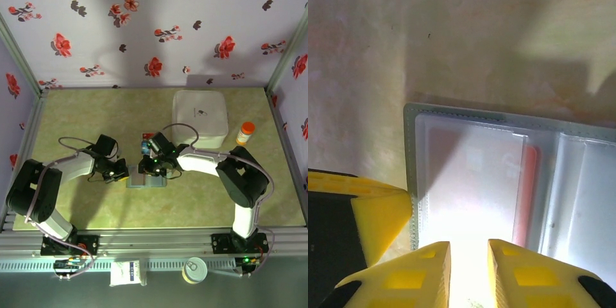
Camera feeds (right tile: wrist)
> How far off is the red credit card at (526, 192) from the hand's fingertips (centimetres)? Roughly is fine.
The gap is 3 cm.
